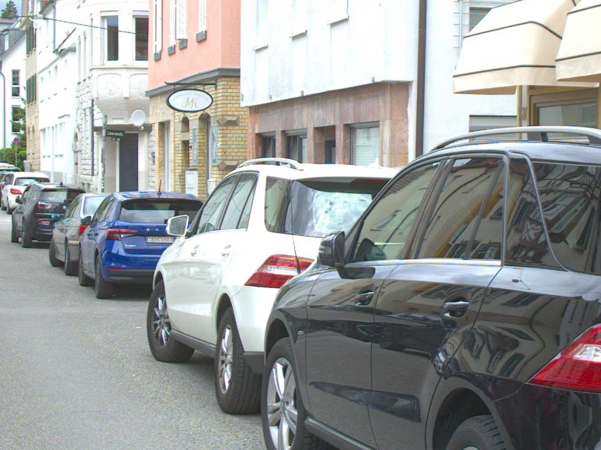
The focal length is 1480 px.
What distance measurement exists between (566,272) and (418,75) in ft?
48.7

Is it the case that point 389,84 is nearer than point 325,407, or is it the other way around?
point 325,407

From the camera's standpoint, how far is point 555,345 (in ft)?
15.2

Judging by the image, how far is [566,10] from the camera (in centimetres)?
1279

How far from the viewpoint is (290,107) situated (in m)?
25.8

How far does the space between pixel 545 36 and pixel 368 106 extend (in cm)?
851

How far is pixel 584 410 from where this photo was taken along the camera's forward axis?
4480mm

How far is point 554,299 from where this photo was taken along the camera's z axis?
467 cm

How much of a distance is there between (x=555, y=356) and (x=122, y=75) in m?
49.4

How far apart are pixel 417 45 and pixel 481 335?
14.5 metres

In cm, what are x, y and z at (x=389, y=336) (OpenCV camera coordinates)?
(37, 46, 619)

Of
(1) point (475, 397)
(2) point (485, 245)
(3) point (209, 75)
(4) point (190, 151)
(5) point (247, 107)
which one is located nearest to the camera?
(1) point (475, 397)

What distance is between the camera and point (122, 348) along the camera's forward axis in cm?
1395

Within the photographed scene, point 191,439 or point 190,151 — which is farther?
point 190,151

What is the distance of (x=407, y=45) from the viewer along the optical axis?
63.8 ft

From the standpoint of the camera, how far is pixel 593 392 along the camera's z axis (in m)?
4.52

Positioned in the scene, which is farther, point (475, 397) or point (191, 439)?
point (191, 439)

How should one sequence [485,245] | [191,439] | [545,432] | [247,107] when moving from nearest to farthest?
1. [545,432]
2. [485,245]
3. [191,439]
4. [247,107]

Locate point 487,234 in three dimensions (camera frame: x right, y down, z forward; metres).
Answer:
(0.70, 0.04, 5.58)

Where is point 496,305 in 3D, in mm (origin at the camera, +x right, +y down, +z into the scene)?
(675, 277, 5122)

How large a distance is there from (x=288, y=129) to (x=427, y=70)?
687 cm

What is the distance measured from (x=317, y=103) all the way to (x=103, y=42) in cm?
3758

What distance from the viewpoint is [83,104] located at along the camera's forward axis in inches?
2690
